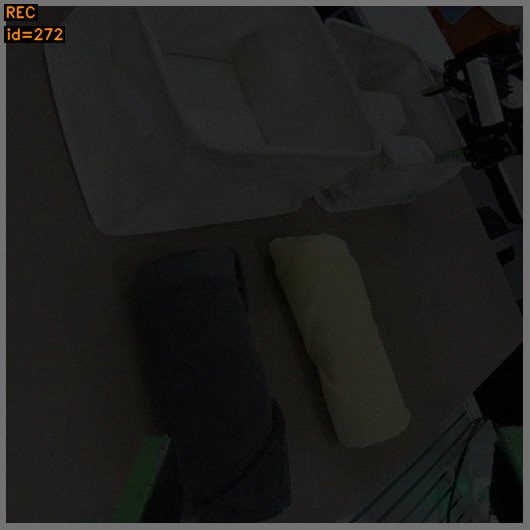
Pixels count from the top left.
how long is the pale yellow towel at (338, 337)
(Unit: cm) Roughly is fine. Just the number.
21
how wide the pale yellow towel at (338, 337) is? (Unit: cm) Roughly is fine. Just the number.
8
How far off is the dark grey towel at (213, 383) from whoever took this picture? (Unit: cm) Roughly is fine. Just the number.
39
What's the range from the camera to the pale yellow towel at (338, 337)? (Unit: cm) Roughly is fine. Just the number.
54
